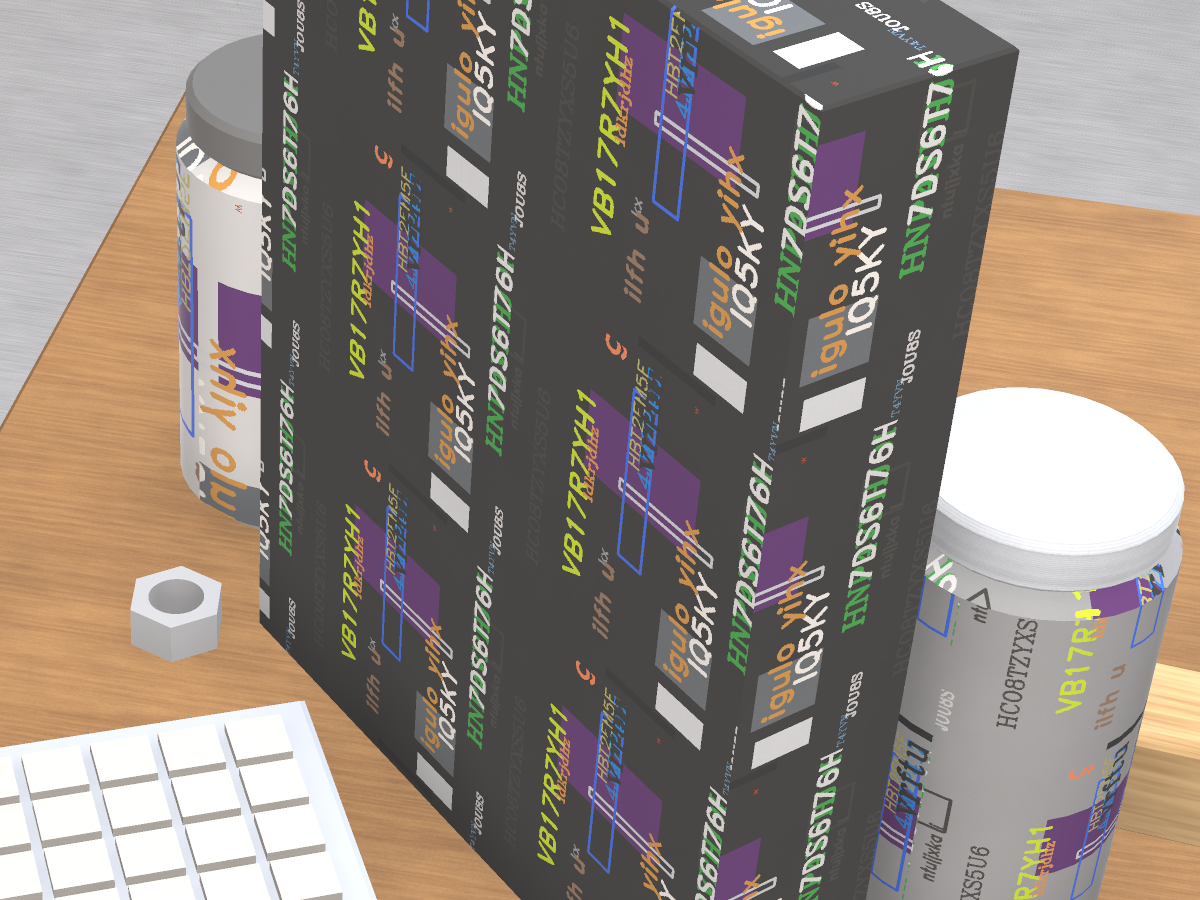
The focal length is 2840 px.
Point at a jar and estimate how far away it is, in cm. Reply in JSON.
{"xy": [1029, 651], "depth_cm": 69.9}
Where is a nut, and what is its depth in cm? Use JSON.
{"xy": [176, 613], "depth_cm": 86.6}
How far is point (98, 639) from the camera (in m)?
0.854
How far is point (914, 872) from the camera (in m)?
0.751
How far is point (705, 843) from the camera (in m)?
0.688
